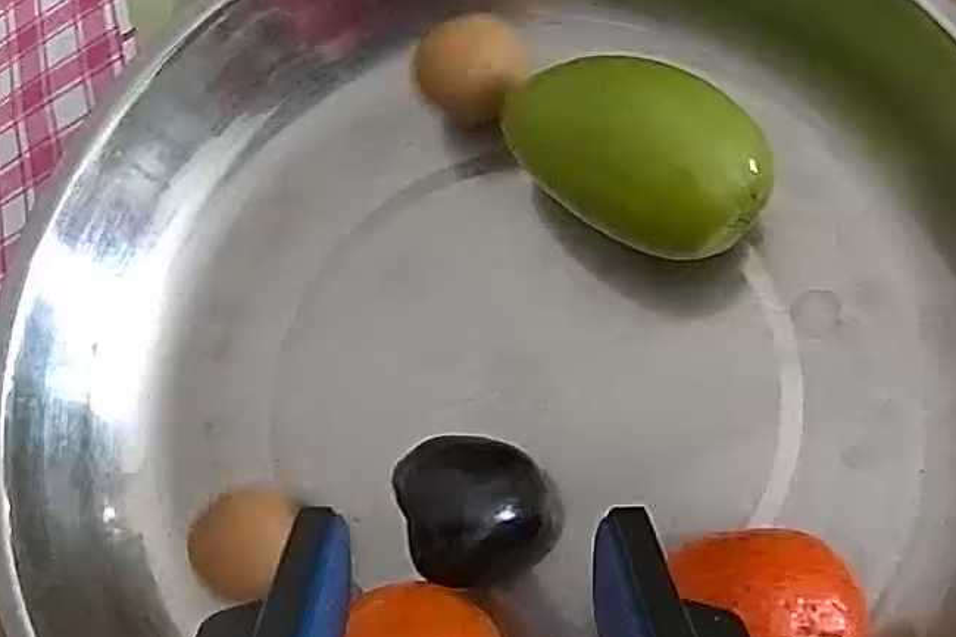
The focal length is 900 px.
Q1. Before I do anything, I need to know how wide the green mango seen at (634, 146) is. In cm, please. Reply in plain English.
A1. The green mango seen at (634, 146) measures 3.5 centimetres across.

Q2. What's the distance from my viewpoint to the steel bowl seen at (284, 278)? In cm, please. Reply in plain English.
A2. Measured from the camera, the steel bowl seen at (284, 278) is 21.2 centimetres away.

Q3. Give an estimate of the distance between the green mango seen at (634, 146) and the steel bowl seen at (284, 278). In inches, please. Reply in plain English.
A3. The Euclidean distance from the green mango seen at (634, 146) to the steel bowl seen at (284, 278) measures 3.6 inches.

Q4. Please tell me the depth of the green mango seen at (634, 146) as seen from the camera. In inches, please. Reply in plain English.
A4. The camera sees the green mango seen at (634, 146) at a depth of 6.5 inches.

